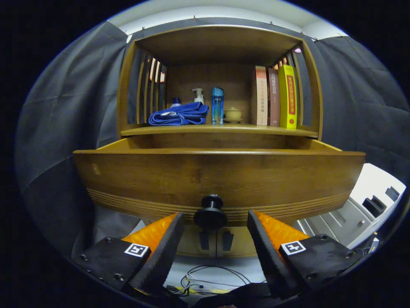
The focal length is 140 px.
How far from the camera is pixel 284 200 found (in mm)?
168

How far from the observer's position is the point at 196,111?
44.9 cm

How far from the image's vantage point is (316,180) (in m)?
0.15

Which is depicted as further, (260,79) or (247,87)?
(247,87)

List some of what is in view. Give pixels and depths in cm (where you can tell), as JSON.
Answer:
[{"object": "countertop", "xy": [220, 130], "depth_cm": 32.1}, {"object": "small tan pot", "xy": [232, 114], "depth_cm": 57.5}, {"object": "folded blue cloth", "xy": [179, 114], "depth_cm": 42.5}, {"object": "cabinet", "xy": [313, 85], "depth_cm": 26.3}, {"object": "drawer", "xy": [218, 175]}, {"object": "knob", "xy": [210, 213]}]

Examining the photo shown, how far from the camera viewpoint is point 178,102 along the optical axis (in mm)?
630

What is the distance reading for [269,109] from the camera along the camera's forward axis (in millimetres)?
473

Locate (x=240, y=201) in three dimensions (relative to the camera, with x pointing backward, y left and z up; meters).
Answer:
(-0.175, -0.047, -0.073)

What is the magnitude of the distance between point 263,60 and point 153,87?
541 mm

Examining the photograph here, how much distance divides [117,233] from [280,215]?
1.19 metres

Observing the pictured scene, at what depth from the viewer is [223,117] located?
64.0 cm

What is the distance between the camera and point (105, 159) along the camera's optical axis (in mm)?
181

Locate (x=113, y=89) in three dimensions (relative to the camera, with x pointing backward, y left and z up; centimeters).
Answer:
(-84.4, 76.2, 60.7)

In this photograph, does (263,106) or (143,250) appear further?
(263,106)

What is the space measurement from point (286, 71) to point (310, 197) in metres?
0.48

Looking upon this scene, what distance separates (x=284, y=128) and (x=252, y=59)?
46.2cm

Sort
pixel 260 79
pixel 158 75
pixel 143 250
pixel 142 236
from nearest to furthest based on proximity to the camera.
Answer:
pixel 143 250
pixel 142 236
pixel 260 79
pixel 158 75

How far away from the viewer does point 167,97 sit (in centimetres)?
66.2
